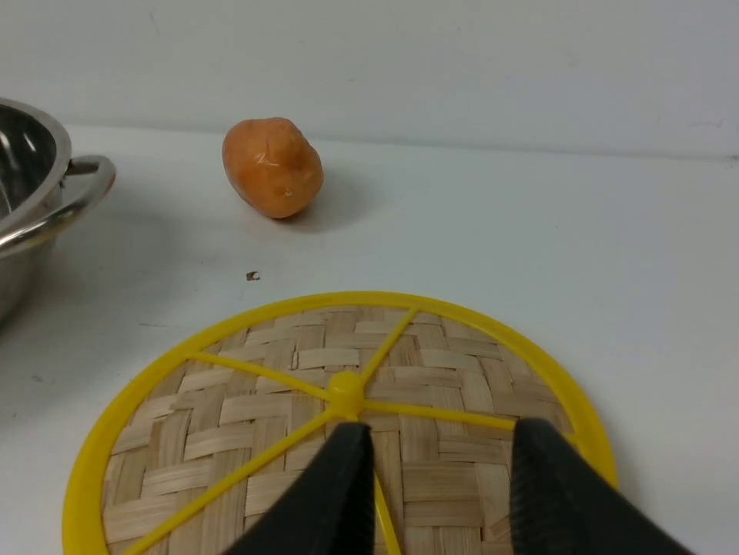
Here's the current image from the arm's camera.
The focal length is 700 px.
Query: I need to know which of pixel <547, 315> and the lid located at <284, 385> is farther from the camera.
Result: Pixel <547, 315> is further away.
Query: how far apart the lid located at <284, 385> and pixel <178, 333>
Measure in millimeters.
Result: Straight line: 109 millimeters.
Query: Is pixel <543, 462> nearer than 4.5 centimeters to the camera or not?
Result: No
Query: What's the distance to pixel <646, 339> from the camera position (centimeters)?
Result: It's about 37.4 centimeters away.
